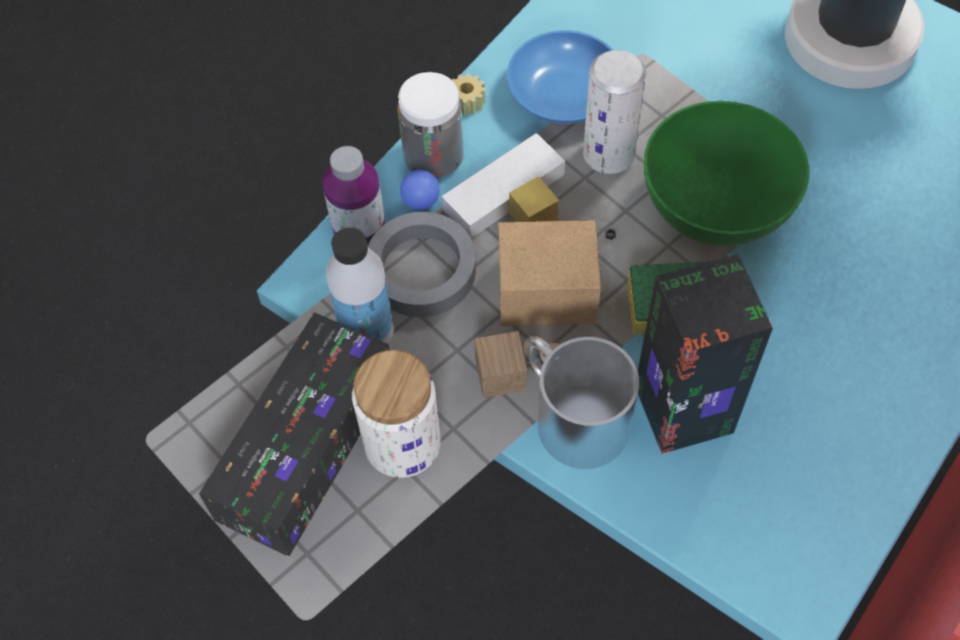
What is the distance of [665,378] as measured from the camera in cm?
105.0

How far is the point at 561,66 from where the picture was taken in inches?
53.26

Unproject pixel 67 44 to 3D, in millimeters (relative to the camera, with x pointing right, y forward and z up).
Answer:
(-757, 2312, 505)

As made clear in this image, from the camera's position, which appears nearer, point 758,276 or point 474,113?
point 758,276

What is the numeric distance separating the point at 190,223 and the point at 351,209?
3.247 feet

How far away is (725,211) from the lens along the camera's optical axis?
1257 mm

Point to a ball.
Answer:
(419, 190)

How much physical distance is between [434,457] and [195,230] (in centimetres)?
110.6

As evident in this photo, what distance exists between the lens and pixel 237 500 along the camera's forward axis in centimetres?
105.0

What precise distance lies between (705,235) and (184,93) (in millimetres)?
1341

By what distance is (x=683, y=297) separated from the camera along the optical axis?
98.6cm

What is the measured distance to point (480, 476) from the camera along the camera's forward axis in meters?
1.876

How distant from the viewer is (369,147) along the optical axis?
7.158 ft

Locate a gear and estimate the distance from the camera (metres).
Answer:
(470, 93), 1.315 metres

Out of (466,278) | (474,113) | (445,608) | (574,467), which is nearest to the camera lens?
(574,467)

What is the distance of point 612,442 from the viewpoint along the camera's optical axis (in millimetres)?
1091

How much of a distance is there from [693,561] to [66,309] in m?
1.295

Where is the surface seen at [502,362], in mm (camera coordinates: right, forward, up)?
(20, 1137, -38)

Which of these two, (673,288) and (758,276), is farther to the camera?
(758,276)
